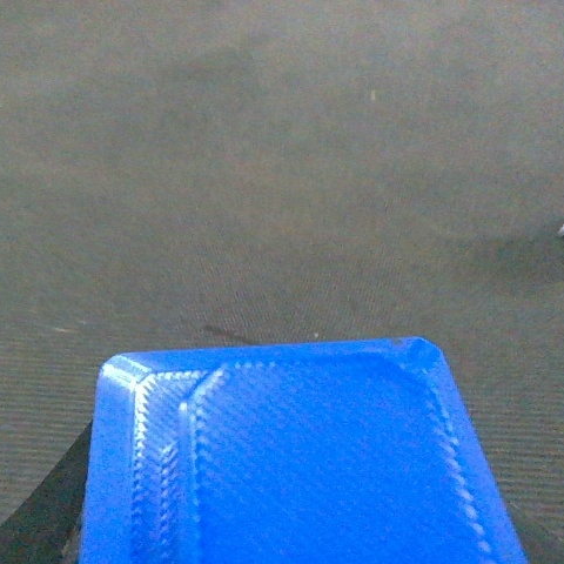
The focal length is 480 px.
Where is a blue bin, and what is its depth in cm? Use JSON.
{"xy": [319, 451], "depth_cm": 6.2}
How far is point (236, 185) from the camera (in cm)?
29.2
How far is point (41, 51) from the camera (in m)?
0.432
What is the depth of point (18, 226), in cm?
26.8
